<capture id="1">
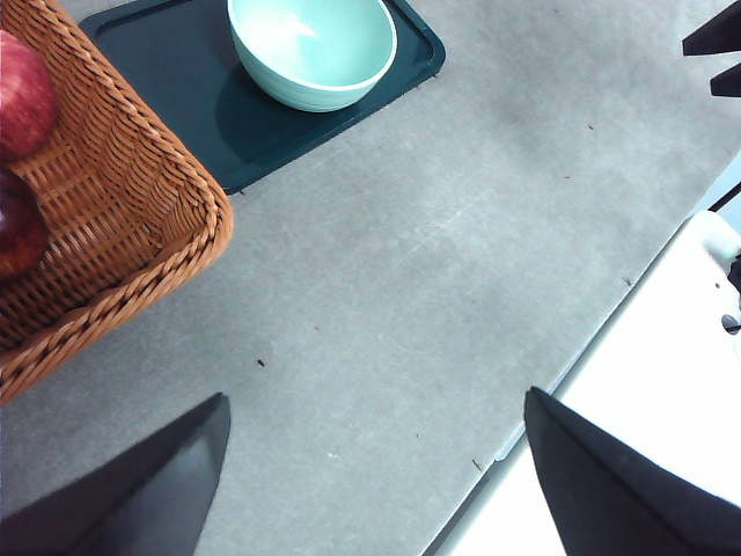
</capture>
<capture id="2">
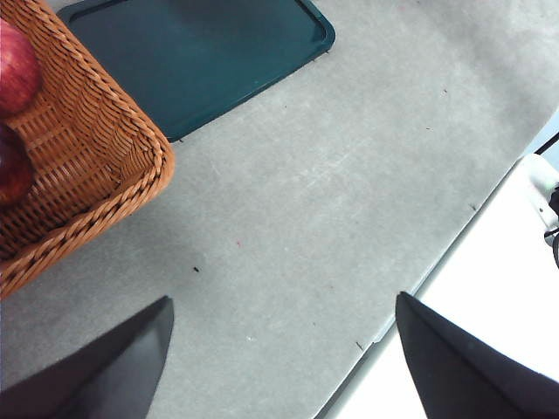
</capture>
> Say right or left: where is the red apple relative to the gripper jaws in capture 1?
left
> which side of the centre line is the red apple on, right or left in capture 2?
left
